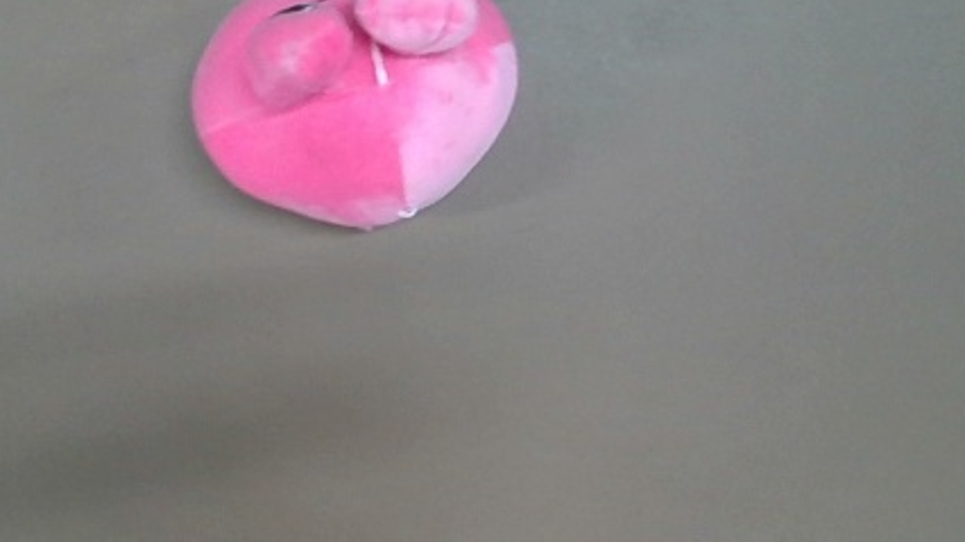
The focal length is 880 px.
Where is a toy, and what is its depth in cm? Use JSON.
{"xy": [356, 82], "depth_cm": 42.9}
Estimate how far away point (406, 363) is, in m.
0.610
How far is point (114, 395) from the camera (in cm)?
61.3
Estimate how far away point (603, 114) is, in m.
0.579
